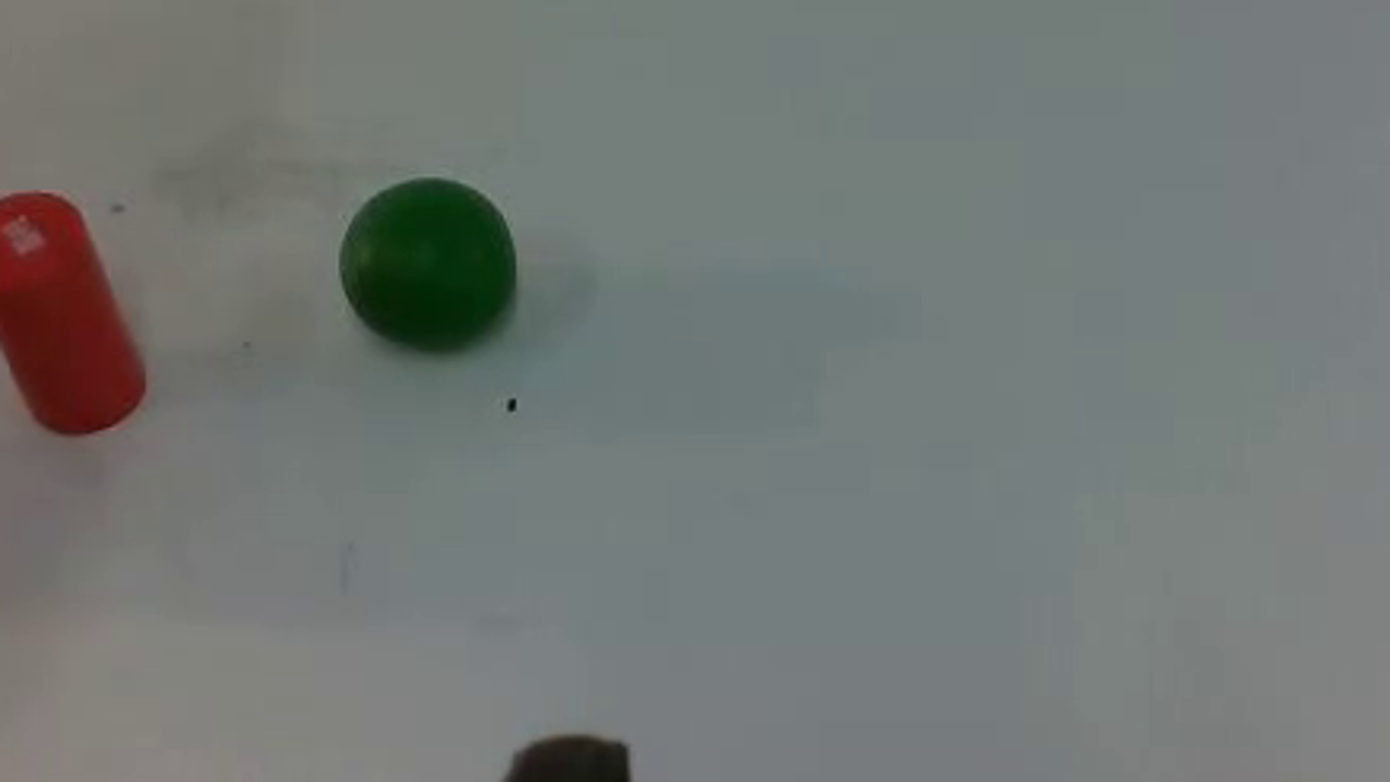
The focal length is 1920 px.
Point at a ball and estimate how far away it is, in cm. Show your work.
Location: (425, 258)
Endpoints: (340, 265), (517, 265)
Apparent span = 517 − 340 = 177 px
True span ≈ 4.4 cm
Distance from the camera = focal length × true span ÷ apparent span = 1920 × 4.4 ÷ 177 = 47.7 cm
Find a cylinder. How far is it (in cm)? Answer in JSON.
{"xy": [55, 311], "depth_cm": 44.5}
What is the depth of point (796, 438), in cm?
48.1
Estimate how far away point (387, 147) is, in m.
0.548
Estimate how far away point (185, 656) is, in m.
0.440
